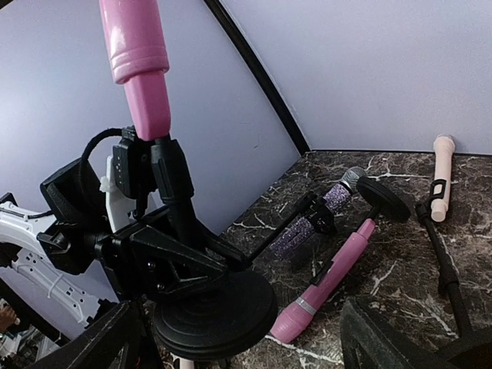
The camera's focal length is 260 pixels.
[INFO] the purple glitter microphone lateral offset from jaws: 3.5 inches to the right
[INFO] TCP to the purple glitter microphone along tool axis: 12.4 inches
